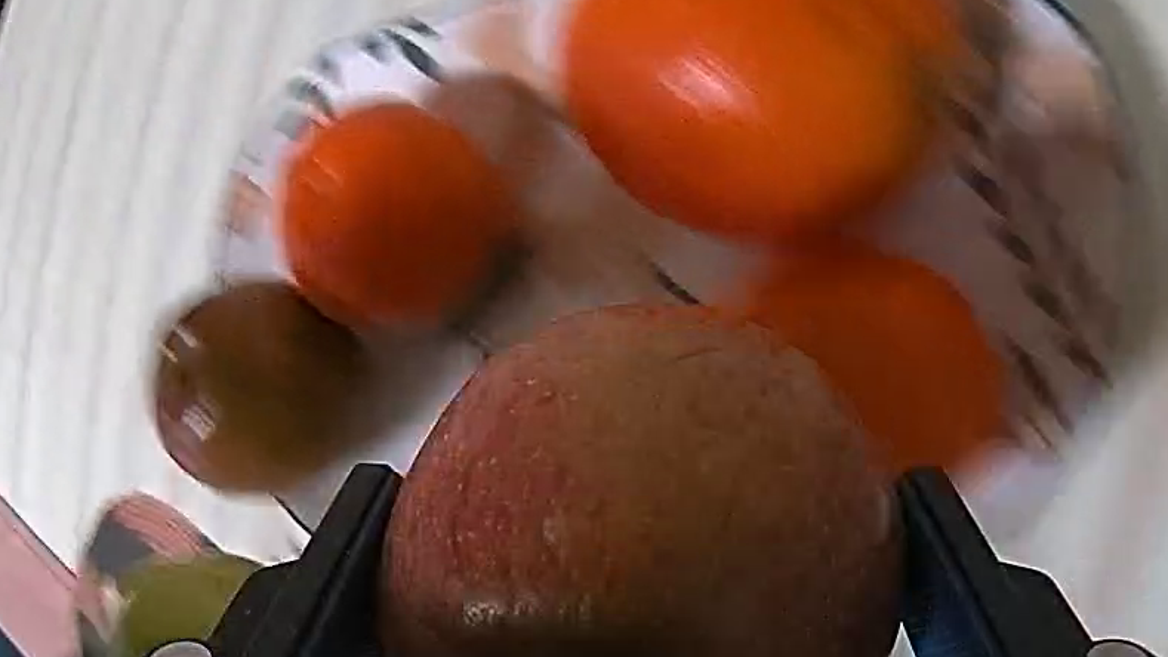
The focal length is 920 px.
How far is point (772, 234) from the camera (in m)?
0.17
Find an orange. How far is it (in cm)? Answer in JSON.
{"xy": [754, 52], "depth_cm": 14.6}
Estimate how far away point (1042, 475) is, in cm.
18.7
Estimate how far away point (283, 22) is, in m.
0.32
